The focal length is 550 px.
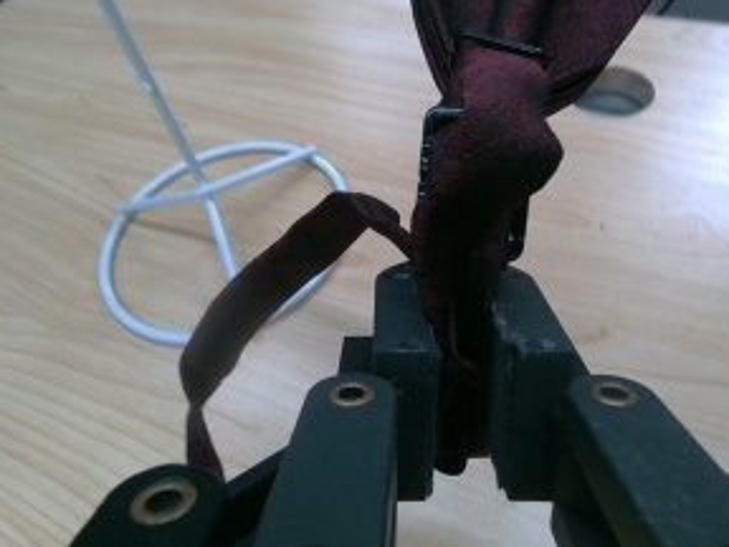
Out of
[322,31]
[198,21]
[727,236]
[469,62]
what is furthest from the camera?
[198,21]

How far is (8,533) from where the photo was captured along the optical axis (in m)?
0.23

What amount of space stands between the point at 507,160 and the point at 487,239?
1.3cm

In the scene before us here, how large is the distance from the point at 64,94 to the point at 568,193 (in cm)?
36.8

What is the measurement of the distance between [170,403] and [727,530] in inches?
9.17

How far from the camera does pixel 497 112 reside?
0.07 m

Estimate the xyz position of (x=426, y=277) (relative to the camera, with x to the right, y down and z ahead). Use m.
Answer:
(0.010, 0.001, 0.083)

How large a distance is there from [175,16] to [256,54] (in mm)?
110

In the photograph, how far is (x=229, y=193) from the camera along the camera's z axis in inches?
12.66

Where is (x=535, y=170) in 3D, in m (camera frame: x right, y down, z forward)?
(0.023, -0.014, 0.073)

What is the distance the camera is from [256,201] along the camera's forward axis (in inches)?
12.32

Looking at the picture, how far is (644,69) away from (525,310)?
303 mm

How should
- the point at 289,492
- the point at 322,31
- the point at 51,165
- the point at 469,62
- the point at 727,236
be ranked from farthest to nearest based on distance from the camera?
the point at 322,31 > the point at 51,165 > the point at 727,236 > the point at 469,62 > the point at 289,492

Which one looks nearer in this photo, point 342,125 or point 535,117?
point 535,117

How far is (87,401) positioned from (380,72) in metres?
0.26

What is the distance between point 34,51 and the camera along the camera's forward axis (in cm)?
47.2

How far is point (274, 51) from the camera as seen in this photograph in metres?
0.40

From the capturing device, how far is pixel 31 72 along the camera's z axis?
1.488 ft

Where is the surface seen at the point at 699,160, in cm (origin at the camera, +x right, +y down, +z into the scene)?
(17.1, -5.8, 26.8)

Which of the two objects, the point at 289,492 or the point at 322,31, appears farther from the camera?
the point at 322,31

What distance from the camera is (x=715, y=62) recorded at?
0.31 metres

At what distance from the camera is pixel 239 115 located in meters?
0.36

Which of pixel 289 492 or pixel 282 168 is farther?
pixel 282 168
